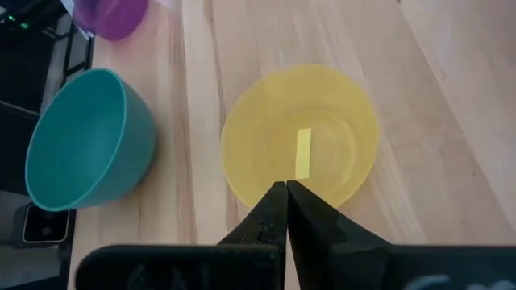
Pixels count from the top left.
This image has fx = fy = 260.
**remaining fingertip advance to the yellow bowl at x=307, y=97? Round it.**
13 cm.

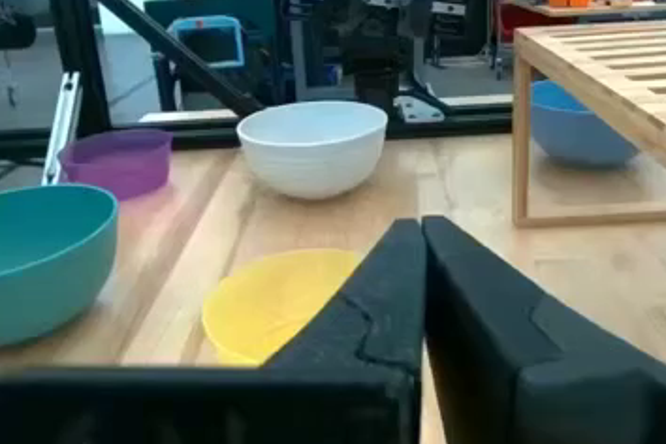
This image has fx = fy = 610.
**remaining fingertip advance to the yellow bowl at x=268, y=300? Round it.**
24 cm.

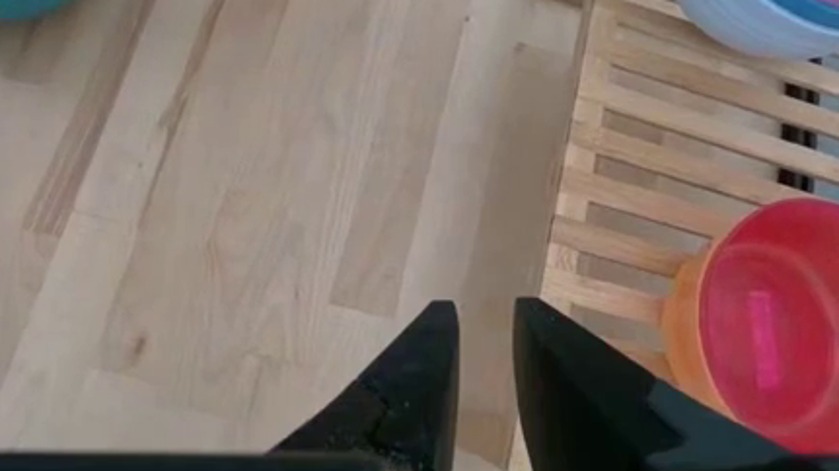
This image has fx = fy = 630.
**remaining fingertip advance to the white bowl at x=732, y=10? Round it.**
22 cm.

